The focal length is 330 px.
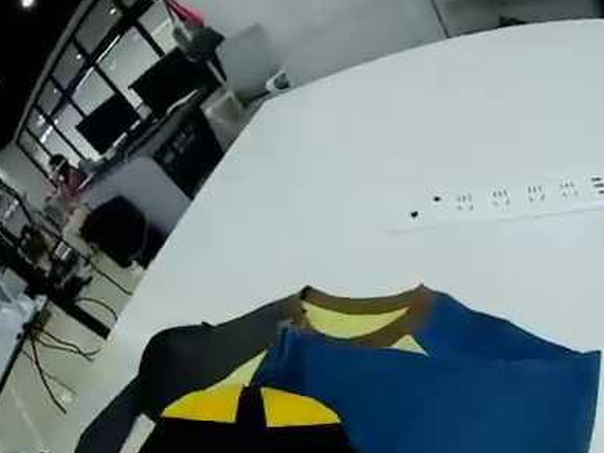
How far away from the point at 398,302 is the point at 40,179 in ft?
21.065

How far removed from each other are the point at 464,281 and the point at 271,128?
618mm

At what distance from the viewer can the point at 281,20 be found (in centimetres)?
200.6

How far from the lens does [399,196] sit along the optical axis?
1.261ft

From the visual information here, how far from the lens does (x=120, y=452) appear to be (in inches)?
10.99

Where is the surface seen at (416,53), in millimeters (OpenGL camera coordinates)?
(302, 426, -694)

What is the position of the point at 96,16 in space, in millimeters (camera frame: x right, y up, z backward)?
(-2257, 2551, -2653)

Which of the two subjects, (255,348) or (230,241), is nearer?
(255,348)

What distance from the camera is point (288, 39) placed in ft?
6.936

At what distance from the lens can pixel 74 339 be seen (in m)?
2.171

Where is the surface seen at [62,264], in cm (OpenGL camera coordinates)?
(-289.2, -44.8, -316.3)

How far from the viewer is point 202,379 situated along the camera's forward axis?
314 mm

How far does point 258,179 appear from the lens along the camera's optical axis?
0.603 m

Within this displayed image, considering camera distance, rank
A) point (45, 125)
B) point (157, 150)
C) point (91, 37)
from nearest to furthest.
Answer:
point (157, 150)
point (91, 37)
point (45, 125)

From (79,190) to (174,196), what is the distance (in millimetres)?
1078

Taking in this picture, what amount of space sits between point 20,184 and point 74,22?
11.062 feet

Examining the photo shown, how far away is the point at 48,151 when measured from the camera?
4.333m

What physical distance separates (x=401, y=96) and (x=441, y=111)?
0.120m

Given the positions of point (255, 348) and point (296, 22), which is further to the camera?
point (296, 22)

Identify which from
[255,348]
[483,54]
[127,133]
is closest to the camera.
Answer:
[255,348]

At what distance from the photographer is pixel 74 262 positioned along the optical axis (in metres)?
3.210

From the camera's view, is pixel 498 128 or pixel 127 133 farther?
pixel 127 133

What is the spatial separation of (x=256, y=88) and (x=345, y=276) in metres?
2.014
